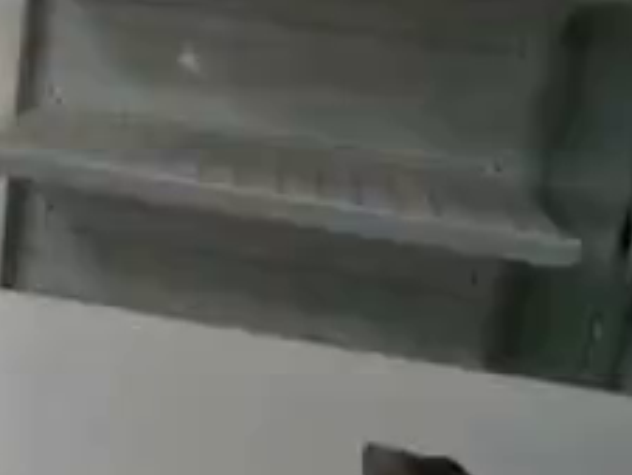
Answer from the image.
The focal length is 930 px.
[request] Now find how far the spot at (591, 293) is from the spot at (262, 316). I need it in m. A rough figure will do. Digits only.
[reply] 0.6
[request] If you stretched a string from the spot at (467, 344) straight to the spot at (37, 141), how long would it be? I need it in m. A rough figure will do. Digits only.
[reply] 0.8
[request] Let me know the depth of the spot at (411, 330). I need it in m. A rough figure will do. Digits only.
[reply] 1.7
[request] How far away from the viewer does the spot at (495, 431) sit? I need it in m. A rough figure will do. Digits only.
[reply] 0.6
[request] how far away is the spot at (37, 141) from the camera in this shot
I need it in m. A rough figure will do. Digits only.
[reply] 1.4
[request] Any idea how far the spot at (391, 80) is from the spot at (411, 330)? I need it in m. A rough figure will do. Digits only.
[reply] 0.4
